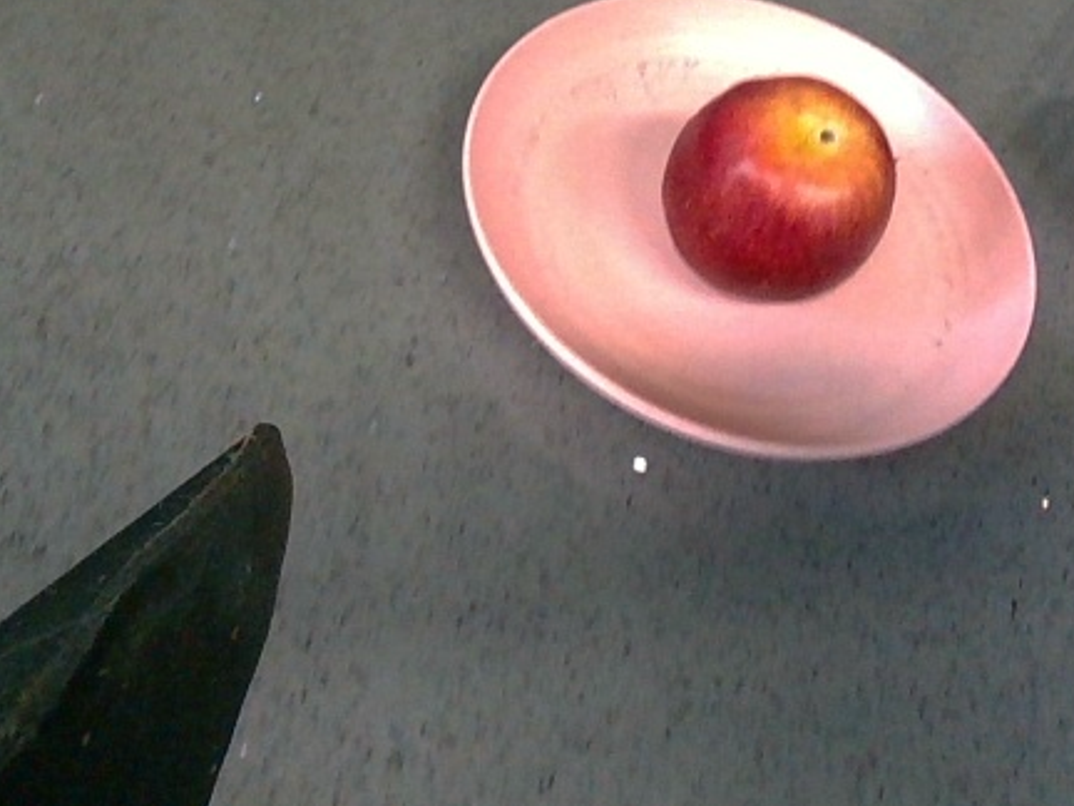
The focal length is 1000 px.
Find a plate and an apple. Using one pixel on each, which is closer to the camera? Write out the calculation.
Plate: at (863, 369), depth ~ 35.8 cm
Apple: at (779, 182), depth ~ 32.3 cm
Comparison: 32.3 < 35.8
Closer: apple
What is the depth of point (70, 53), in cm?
37.9
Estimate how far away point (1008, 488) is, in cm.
34.1
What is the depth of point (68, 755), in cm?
6.6
